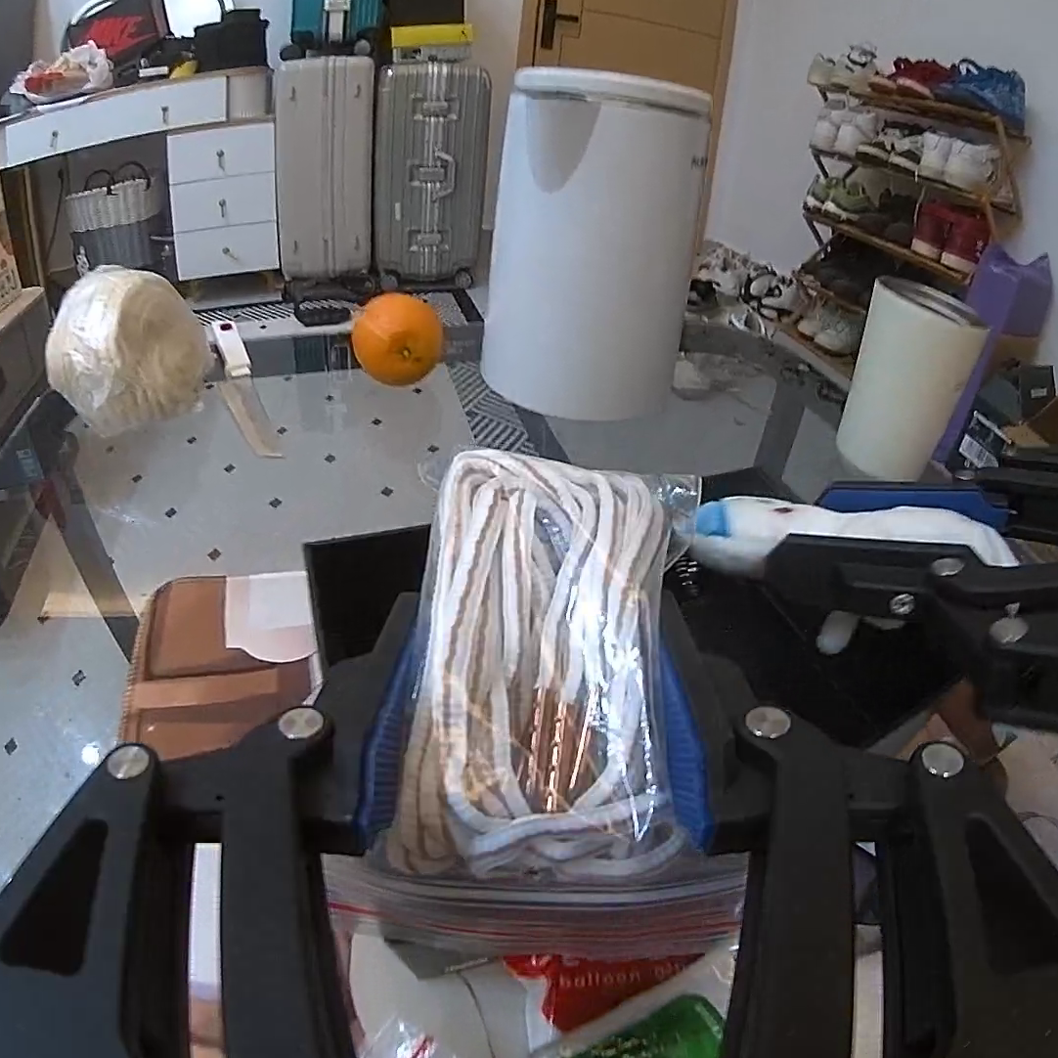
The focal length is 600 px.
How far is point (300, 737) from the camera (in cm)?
7.2
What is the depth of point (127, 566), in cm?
24.2
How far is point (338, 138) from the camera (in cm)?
152.1
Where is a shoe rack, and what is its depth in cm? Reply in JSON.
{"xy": [1005, 210], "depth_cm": 112.2}
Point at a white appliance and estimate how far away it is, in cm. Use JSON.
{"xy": [602, 153], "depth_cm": 31.2}
